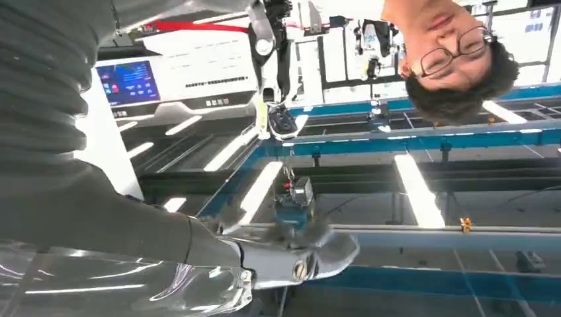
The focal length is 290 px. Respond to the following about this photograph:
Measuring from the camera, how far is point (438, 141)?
397.4cm

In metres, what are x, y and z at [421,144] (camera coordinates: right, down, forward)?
(1.984, -0.231, 4.024)

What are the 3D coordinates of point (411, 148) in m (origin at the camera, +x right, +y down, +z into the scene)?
(1.853, -0.177, 4.069)

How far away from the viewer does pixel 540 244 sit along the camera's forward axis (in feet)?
6.653

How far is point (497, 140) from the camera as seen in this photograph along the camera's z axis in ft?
12.548

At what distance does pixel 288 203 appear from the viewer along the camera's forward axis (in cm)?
230.5

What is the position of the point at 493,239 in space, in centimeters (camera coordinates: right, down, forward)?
(155.6, 57.9, 207.9)

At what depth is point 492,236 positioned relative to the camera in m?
2.073

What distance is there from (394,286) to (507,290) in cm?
70.2

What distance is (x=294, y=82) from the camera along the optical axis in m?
1.960

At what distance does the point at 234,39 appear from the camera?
6.905m

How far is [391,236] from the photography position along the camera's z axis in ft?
7.294

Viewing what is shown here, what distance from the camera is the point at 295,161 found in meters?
4.645
